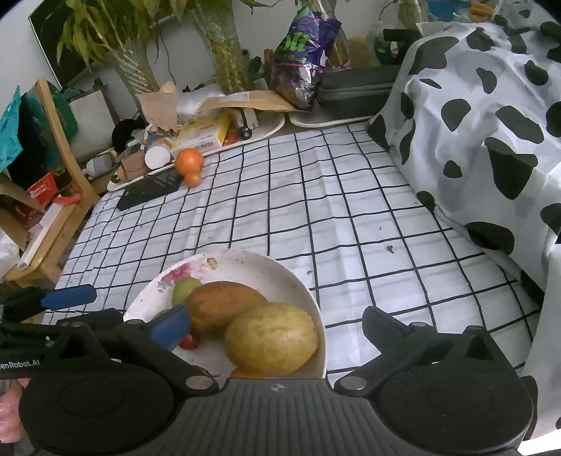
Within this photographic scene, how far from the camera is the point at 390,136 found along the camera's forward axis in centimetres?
32.5

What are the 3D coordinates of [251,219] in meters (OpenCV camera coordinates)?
(-0.032, -0.030, 0.318)

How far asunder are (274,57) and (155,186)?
0.337m

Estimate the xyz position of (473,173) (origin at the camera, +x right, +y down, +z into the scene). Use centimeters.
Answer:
(19.9, -7.2, 20.6)

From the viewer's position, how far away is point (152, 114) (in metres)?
0.453

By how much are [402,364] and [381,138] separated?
36.4 centimetres

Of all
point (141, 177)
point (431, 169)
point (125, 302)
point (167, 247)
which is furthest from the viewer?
point (141, 177)

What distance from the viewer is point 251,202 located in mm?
338

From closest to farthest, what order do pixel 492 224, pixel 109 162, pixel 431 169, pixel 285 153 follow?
pixel 492 224, pixel 431 169, pixel 285 153, pixel 109 162

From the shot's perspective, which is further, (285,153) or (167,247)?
(285,153)

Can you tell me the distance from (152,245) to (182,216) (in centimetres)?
6.1

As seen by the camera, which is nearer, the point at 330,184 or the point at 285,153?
the point at 330,184

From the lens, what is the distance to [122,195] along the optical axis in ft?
1.489

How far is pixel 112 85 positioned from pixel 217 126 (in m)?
0.878

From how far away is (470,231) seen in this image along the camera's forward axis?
0.688 feet

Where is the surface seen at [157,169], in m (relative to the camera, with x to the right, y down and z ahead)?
(-0.234, -0.145, 0.461)

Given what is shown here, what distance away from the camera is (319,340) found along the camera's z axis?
17.0cm

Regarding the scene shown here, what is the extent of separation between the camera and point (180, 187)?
16.67 inches

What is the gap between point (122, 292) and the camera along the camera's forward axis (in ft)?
0.975

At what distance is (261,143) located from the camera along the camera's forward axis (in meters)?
0.427

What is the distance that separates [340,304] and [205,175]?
317 mm

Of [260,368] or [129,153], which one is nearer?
[260,368]

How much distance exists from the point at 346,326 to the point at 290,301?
5.0 cm
